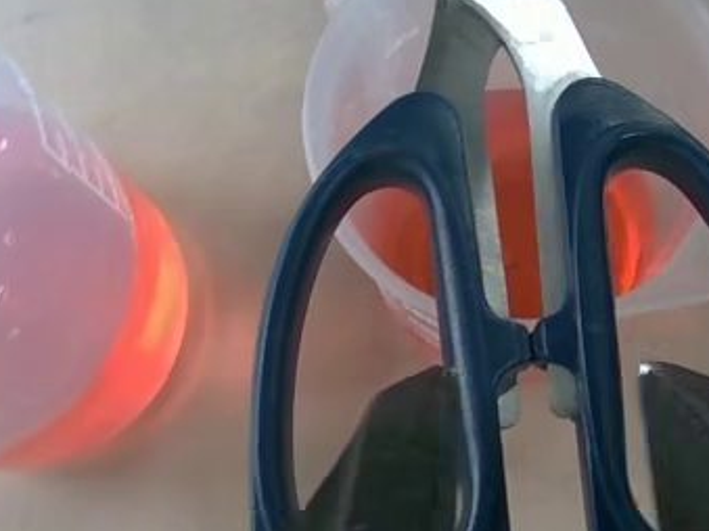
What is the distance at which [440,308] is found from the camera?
0.103m

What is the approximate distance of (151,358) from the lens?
21.1 cm

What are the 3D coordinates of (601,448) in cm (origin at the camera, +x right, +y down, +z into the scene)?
(3.0, 2.2, 9.7)

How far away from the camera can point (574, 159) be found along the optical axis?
0.103 m

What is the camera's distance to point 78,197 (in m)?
0.170

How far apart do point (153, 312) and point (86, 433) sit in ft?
0.113

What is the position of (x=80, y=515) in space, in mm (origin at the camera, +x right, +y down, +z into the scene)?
(-70, 65, 221)

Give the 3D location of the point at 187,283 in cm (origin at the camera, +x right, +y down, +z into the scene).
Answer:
(-4.4, 0.5, 23.2)

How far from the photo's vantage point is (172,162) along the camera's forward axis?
25.0 centimetres

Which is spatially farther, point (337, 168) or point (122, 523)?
point (122, 523)

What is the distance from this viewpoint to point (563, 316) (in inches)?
3.76

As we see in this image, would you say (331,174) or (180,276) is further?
(180,276)

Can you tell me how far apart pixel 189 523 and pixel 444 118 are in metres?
0.145

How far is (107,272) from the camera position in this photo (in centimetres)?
18.2

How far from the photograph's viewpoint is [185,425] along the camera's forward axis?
8.79 inches

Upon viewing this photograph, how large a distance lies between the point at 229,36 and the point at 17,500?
142mm

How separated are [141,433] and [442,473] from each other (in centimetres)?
16.7

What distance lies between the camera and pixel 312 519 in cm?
6.8

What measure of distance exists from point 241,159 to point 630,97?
0.486 ft

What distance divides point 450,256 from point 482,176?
0.052 ft

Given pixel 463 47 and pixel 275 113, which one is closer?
pixel 463 47
